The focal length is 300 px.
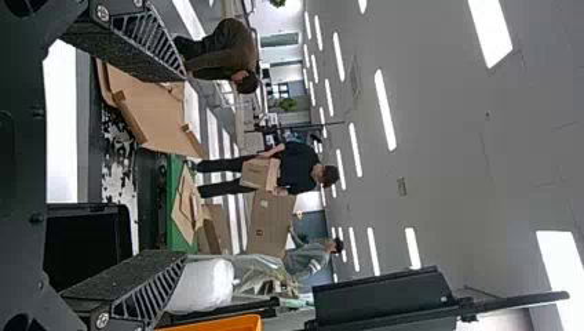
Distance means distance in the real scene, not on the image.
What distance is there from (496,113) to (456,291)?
5.899 feet

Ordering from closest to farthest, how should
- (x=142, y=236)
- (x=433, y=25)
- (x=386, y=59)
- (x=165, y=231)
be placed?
1. (x=142, y=236)
2. (x=165, y=231)
3. (x=433, y=25)
4. (x=386, y=59)

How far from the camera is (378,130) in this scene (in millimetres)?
5011

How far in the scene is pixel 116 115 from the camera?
2.04 m

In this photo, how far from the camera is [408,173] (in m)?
3.99

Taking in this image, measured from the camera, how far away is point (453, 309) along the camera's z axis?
145.8 cm

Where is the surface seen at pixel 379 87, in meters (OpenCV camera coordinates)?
(1.269, -1.176, 4.585)

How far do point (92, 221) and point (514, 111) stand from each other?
245.5cm

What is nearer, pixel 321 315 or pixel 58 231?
pixel 58 231

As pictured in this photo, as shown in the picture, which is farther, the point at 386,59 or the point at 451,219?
the point at 386,59

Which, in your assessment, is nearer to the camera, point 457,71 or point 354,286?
point 354,286

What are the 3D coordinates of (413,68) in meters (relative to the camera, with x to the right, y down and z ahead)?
(1.373, -1.124, 3.492)

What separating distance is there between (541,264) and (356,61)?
15.076 feet

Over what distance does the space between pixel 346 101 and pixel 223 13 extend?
10.436ft

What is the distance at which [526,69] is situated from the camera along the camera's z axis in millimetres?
1897

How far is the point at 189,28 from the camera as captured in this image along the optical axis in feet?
12.81

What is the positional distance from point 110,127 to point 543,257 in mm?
2971

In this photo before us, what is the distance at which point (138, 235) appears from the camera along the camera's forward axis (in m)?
2.12

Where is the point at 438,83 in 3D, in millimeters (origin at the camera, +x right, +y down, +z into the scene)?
(1420, -808, 2979)

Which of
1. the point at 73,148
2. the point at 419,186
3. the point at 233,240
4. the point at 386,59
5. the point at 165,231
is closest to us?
the point at 73,148

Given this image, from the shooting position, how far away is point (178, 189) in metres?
2.48

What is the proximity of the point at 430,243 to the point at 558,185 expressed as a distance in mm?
1987

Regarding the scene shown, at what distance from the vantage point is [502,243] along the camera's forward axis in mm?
2341
